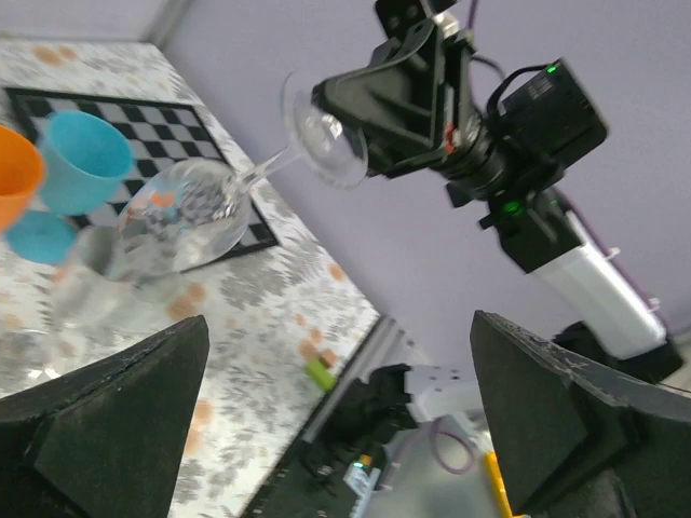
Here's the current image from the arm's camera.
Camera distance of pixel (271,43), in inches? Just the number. 33.9
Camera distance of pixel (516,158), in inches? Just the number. 14.8
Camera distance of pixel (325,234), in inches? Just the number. 37.4
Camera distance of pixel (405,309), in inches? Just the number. 37.8
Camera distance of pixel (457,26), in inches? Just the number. 13.8
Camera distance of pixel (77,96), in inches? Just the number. 26.7
